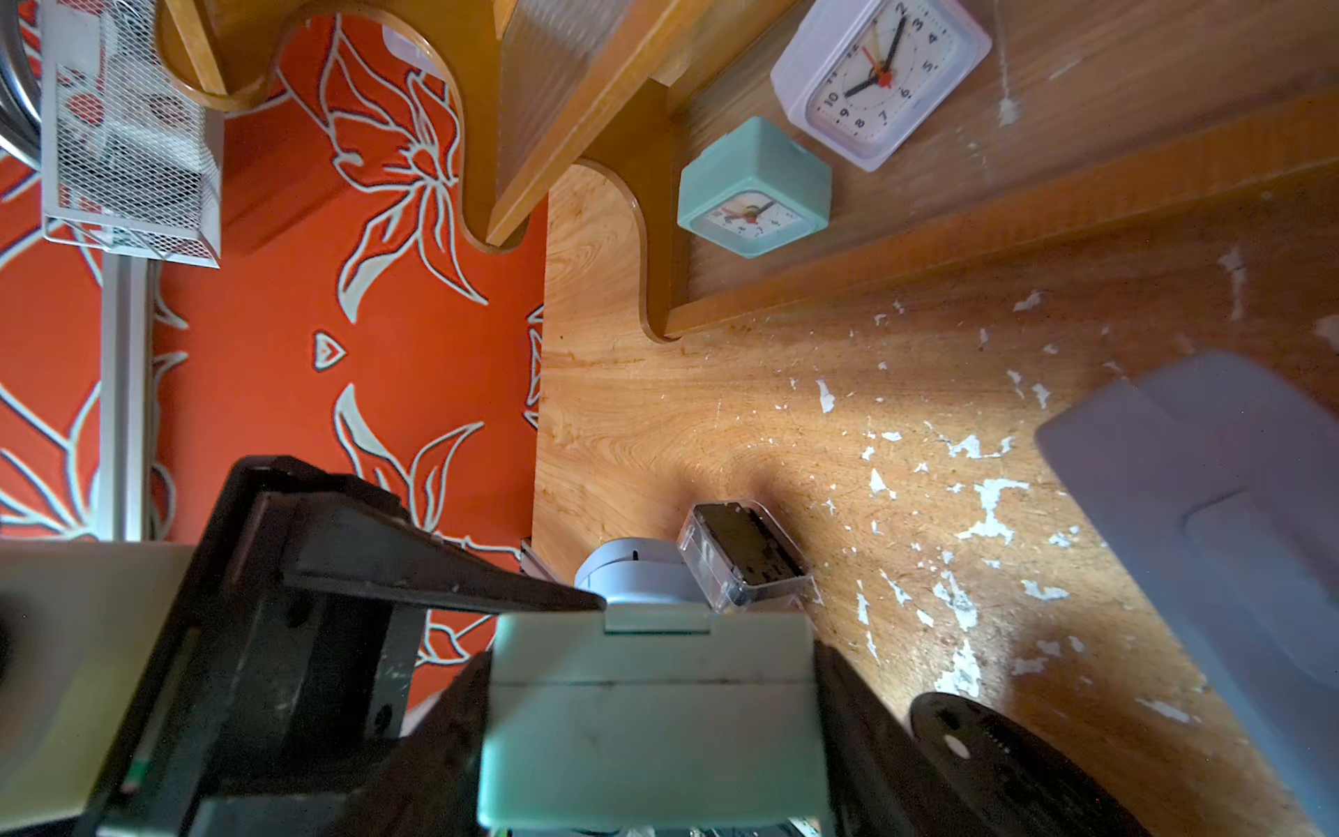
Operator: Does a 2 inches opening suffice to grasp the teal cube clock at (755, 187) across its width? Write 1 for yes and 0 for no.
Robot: 0
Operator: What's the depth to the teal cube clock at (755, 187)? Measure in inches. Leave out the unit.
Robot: 8.7
